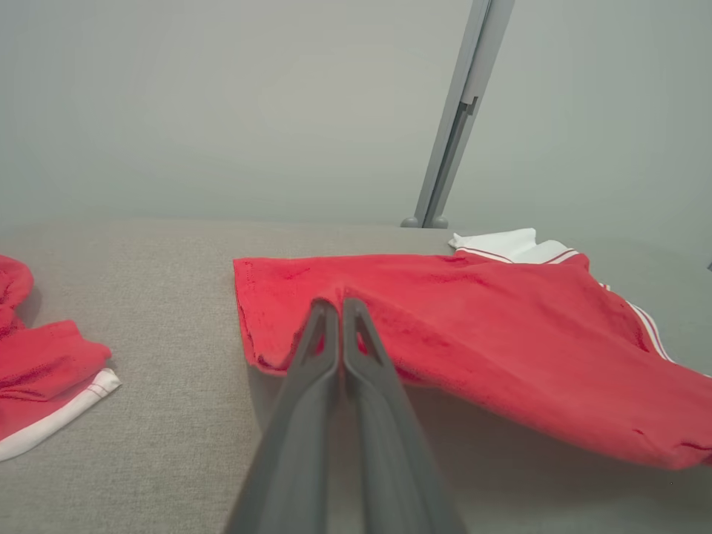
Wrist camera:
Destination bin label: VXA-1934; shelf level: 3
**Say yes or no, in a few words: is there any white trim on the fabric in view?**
yes, there is white trim

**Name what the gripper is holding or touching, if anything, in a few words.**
a red cloth with white trim

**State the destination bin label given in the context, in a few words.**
VXA-1934

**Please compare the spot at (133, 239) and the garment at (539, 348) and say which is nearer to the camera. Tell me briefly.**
Closer: the garment at (539, 348)

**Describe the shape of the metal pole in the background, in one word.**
straight

